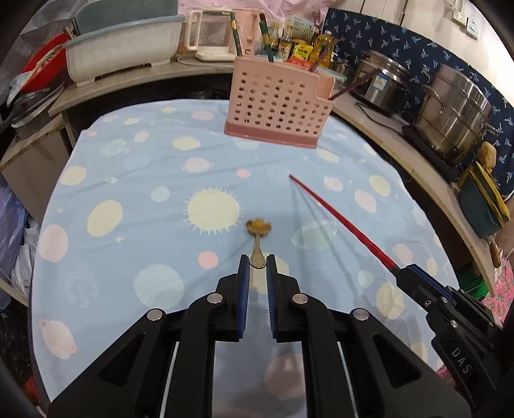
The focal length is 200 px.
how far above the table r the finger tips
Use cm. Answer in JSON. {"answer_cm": 6.0}
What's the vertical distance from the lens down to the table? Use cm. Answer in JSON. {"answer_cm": 18.1}
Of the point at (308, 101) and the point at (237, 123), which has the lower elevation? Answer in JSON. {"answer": "point at (237, 123)"}
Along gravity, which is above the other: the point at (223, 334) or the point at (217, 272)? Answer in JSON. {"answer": "point at (223, 334)"}
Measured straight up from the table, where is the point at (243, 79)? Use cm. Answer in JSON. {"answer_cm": 10.5}
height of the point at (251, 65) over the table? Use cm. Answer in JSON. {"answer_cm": 13.1}
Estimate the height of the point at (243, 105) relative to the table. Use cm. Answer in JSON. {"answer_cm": 5.8}
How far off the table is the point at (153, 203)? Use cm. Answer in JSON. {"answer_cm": 0.0}
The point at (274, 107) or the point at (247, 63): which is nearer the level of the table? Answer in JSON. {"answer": "point at (274, 107)"}
